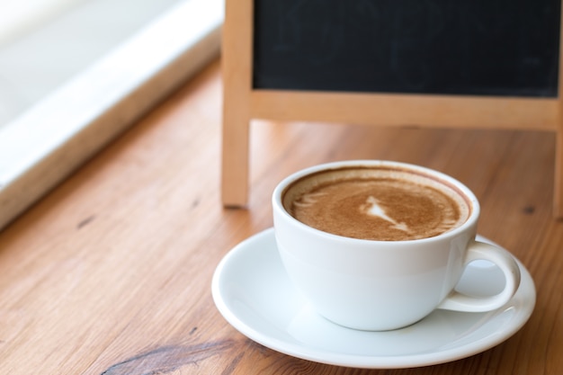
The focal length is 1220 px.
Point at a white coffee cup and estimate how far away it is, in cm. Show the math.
Location: (385, 264)
Edge pixels: (279, 250), (518, 279)
Span in pixels = sqrt((518 - 279)**2 + (279 - 250)**2) = 241 px
True span ~ 11.2 cm
Distance = focal length * true span / span in pixels = 1220 * 11.2 / 241 = 56.7 cm
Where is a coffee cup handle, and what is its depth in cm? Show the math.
Location: (491, 300)
Edge pixels: (462, 310), (508, 253)
Span in pixels = sqrt((508 - 462)**2 + (310 - 253)**2) = 73 px
True span ~ 3.4 cm
Distance = focal length * true span / span in pixels = 1220 * 3.4 / 73 = 56.8 cm
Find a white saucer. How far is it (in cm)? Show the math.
Location: (335, 344)
Edge pixels: (214, 299), (519, 328)
Span in pixels = sqrt((519 - 214)**2 + (328 - 299)**2) = 306 px
True span ~ 14.7 cm
Distance = focal length * true span / span in pixels = 1220 * 14.7 / 306 = 58.6 cm
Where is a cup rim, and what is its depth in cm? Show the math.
Location: (376, 163)
Edge pixels: (273, 191), (478, 204)
Span in pixels = sqrt((478 - 273)**2 + (204 - 191)**2) = 205 px
True span ~ 10.1 cm
Distance = focal length * true span / span in pixels = 1220 * 10.1 / 205 = 60.1 cm
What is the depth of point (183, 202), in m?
0.750
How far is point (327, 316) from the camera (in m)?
0.588
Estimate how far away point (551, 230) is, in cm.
71.3
